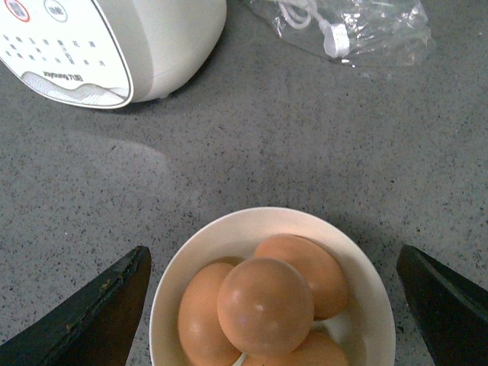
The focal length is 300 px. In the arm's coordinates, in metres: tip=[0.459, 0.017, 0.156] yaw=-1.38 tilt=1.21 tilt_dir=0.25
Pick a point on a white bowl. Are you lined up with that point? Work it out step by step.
White bowl: at (232, 228)
Going straight down, the gripper lands at: (273, 283)
Offset right in the image ≈ -0.024 m
Offset up in the image ≈ 0.050 m
Image right, in the arm's axes = (cos(yaw), sin(yaw)) = (cos(-1.38), sin(-1.38)) = (0.190, -0.982)
Image up, in the arm's axes = (-sin(yaw), cos(yaw)) = (0.982, 0.190)
Move = offset right · image right + offset up · image up = -0.024 · (0.190, -0.982) + 0.050 · (0.982, 0.190) = (0.045, 0.033) m
Target = tip + move = (0.459, 0.017) + (0.045, 0.033) = (0.504, 0.050) m
Length of the move = √(0.045² + 0.033²) = 0.056 m
Lined up (within 0.02 m)? 0.056 ≥ 0.02, so no
